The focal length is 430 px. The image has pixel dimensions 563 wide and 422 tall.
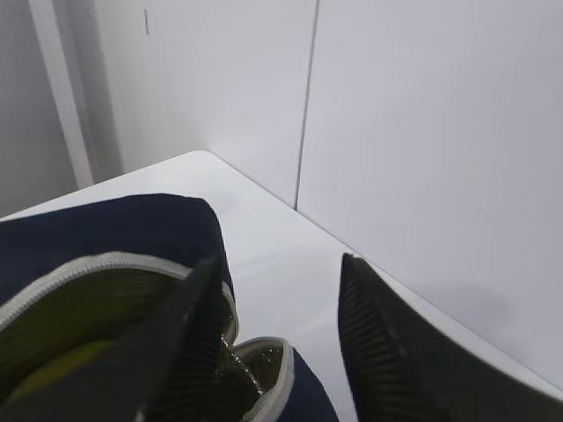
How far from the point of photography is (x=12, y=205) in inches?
39.07

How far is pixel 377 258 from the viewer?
1.874ft

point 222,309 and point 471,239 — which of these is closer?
point 222,309

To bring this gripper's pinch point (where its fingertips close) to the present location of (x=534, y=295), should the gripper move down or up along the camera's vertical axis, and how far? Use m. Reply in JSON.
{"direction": "down", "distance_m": 0.074}

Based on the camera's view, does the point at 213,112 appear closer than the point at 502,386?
No

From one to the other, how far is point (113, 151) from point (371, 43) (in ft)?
2.754

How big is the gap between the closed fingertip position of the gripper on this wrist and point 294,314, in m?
0.392

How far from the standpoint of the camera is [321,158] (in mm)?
568

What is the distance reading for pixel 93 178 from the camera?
1138mm

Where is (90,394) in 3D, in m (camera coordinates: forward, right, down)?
(0.062, -0.027, 0.028)

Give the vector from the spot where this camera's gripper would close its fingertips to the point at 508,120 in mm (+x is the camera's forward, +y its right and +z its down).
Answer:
(258, 197, -90)

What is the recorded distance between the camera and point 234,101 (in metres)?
0.652

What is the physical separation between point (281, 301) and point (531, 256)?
0.870 feet

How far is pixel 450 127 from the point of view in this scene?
1.380 feet

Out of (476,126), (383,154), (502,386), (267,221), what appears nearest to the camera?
(502,386)

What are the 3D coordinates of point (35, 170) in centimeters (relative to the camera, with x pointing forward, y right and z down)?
(100.0, -56.9, -5.4)

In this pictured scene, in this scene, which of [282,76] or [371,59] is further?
[282,76]

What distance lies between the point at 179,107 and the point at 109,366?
0.759 metres

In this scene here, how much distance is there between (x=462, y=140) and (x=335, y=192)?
7.76 inches

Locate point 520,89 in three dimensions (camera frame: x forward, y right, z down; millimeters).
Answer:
(362, 197, -88)

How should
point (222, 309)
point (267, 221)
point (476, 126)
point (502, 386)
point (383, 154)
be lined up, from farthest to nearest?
1. point (267, 221)
2. point (383, 154)
3. point (476, 126)
4. point (222, 309)
5. point (502, 386)

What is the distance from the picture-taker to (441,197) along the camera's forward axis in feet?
1.514

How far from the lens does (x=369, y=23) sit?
0.441 m

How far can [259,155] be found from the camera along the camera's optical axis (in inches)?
26.18

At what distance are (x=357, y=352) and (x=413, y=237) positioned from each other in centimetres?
43.7

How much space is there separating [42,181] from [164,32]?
52.6cm

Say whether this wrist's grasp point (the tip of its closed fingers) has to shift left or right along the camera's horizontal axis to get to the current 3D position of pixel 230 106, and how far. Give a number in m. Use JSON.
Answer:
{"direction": "left", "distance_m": 0.081}
